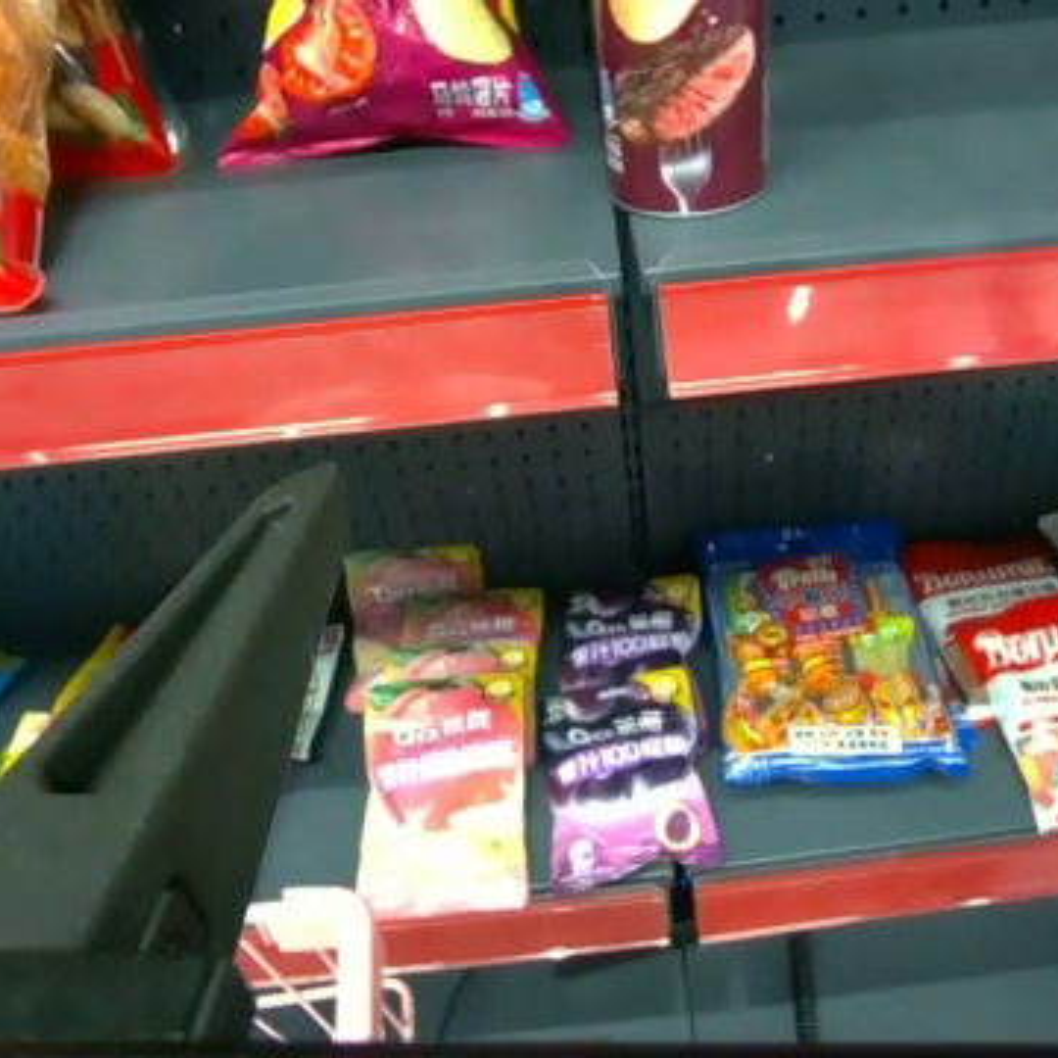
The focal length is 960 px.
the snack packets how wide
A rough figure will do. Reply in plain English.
The physical width of the snack packets comes out to 15 cm.

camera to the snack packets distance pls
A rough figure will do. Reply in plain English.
From where the picture was taken, the snack packets is about 69 cm away.

